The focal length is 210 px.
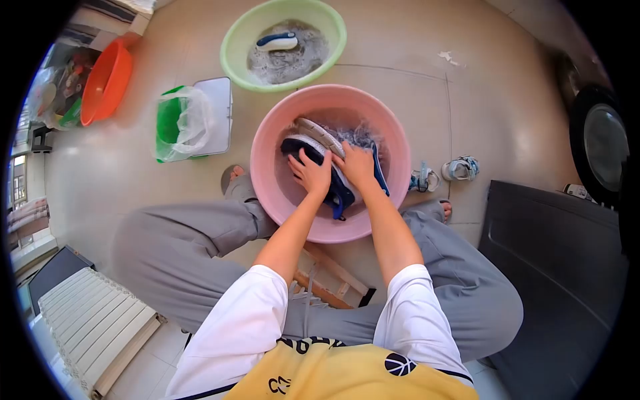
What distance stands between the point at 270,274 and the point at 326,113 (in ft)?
1.343

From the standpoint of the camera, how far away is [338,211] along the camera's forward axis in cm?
52.6

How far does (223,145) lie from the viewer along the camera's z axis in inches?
18.46

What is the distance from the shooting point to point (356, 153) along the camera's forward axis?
0.485 meters

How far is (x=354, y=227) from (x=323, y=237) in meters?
0.081

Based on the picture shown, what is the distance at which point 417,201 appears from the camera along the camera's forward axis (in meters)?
0.565

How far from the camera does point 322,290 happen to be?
1.465 feet

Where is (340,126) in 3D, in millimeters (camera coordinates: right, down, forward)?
(49, -220, 523)

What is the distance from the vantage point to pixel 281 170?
55.8 cm

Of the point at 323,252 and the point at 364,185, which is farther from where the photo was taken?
the point at 323,252

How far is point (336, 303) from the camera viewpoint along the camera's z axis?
451 mm

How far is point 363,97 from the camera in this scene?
416 millimetres

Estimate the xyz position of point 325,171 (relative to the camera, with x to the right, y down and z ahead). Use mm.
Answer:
(6, -84, 471)

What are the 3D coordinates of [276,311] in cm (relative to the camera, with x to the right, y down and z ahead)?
(-5.6, 12.5, 22.1)

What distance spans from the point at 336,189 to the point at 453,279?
1.128 feet

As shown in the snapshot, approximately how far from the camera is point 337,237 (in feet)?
1.652

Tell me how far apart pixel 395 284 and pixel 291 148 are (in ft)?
1.366

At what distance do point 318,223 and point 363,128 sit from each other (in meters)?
0.277

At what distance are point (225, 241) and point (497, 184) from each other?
859 millimetres
